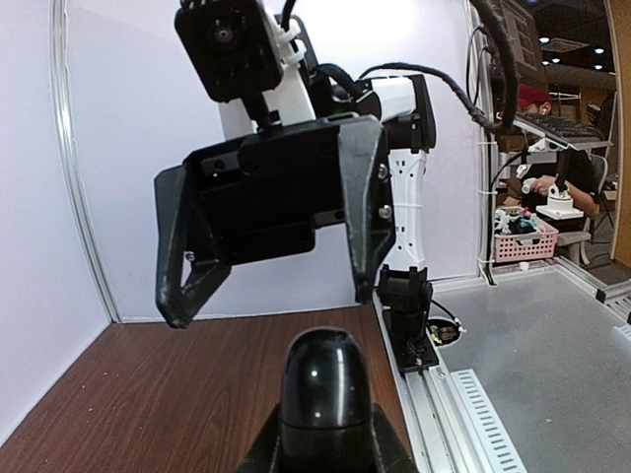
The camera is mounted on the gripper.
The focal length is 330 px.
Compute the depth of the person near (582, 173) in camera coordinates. ~1.166 meters.
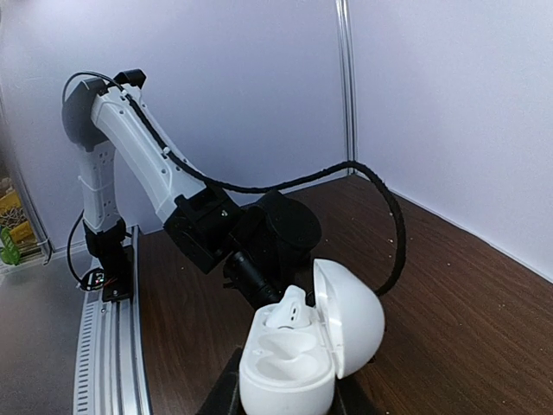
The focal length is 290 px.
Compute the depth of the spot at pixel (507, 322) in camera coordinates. ~0.350 meters.
